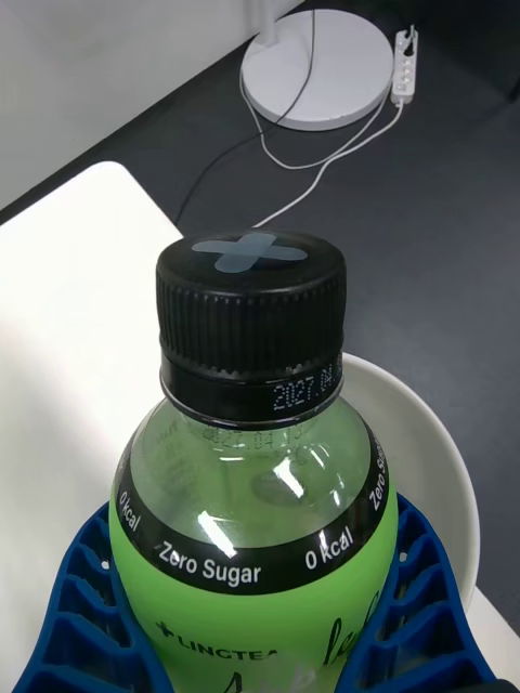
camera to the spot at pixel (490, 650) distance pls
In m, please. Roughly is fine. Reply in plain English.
The z-distance from the camera to the spot at pixel (490, 650) is 0.41 meters.
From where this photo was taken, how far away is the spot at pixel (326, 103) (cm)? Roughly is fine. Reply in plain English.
The depth of the spot at pixel (326, 103) is 153 centimeters.
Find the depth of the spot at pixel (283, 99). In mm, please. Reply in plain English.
The depth of the spot at pixel (283, 99) is 1557 millimeters.
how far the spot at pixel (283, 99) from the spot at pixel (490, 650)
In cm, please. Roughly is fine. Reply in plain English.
The distance of the spot at pixel (283, 99) from the spot at pixel (490, 650) is about 168 centimeters.
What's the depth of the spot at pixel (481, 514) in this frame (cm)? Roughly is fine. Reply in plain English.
The spot at pixel (481, 514) is at a depth of 107 centimeters.
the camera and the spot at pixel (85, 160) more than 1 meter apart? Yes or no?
Yes.
